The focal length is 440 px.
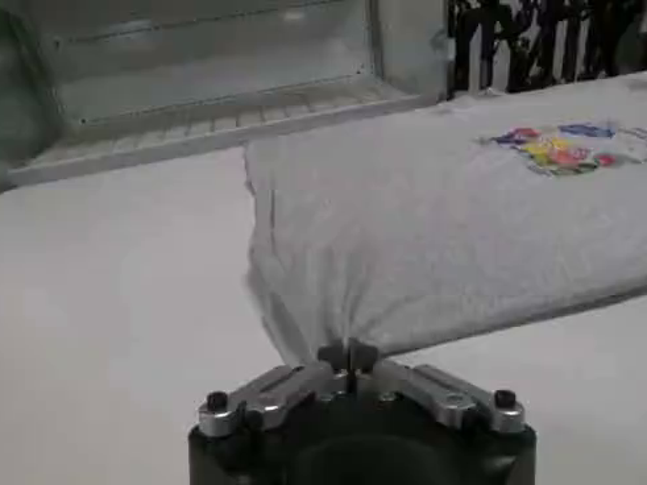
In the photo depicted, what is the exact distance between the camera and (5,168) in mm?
902

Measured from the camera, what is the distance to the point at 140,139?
3.290 ft

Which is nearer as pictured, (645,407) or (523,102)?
(645,407)

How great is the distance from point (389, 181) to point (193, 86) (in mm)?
986

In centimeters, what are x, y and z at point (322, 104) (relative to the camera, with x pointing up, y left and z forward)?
(33.9, 0.4, 107.4)

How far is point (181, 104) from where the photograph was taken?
1.234m

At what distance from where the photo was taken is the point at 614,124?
492mm

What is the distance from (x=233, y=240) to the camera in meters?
0.377

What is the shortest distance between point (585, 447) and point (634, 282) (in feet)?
0.423

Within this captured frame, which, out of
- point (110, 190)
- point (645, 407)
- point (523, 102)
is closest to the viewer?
point (645, 407)

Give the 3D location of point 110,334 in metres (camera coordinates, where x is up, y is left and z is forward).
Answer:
(-0.061, 0.141, 0.285)

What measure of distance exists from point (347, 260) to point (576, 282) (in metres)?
0.147

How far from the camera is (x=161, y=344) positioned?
26.9cm

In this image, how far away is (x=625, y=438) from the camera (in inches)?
6.99

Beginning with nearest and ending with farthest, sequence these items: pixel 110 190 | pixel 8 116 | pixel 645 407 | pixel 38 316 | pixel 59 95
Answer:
pixel 645 407, pixel 38 316, pixel 110 190, pixel 8 116, pixel 59 95

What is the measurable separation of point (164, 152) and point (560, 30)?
1050 mm

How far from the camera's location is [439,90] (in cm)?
92.2

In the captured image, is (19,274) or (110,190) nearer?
(19,274)

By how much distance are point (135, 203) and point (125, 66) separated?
35.03 inches

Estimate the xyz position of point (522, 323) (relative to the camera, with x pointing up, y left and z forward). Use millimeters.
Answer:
(-46, -114, 247)

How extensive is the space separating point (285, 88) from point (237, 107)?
19.3cm

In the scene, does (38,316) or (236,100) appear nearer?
(38,316)

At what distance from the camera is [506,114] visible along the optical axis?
57.2 centimetres
